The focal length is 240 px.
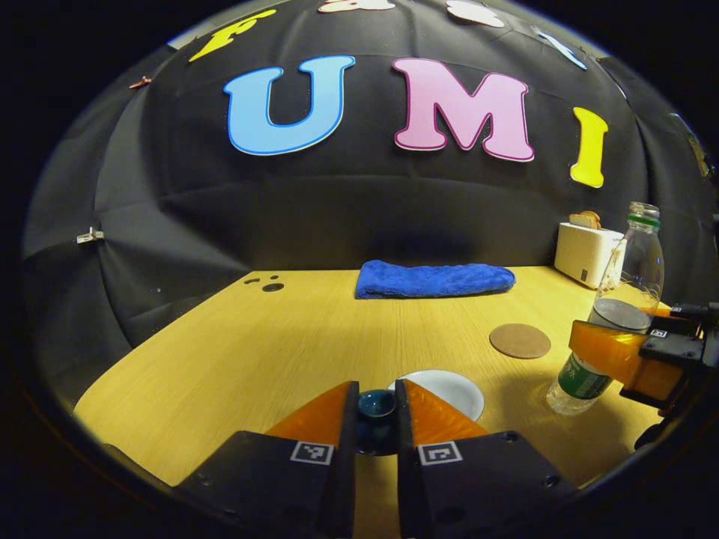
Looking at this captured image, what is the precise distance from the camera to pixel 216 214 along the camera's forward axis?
0.557 m

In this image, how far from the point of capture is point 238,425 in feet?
0.523

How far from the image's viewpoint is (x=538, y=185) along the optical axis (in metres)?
0.452

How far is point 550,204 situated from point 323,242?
2.060 ft

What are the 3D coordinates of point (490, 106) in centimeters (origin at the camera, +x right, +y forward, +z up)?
(30.5, 37.6, 44.9)

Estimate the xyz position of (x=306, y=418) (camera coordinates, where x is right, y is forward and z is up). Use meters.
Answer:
(-0.026, 0.089, -0.079)

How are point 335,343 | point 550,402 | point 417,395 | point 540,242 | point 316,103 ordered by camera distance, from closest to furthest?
point 417,395
point 550,402
point 335,343
point 316,103
point 540,242

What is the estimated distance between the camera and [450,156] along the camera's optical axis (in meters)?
0.458

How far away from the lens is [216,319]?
0.389 meters

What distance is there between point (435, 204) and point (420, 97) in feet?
0.997

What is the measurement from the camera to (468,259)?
574 millimetres

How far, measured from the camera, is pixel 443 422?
3.21 inches

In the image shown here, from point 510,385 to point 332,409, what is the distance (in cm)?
20.8

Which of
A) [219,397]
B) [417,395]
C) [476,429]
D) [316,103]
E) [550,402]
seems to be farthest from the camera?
[316,103]

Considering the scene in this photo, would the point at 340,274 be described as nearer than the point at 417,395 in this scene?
No

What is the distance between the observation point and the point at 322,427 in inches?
3.23

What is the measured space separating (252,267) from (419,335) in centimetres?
52.4

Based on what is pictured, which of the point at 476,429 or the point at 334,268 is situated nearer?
the point at 476,429

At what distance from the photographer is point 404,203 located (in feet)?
1.723

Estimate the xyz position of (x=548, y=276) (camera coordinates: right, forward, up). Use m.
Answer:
(0.502, 0.488, -0.020)

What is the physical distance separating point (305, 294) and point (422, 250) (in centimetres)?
30.6

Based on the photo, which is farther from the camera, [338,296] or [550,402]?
[338,296]

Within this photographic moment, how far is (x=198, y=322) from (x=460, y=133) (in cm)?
71.6
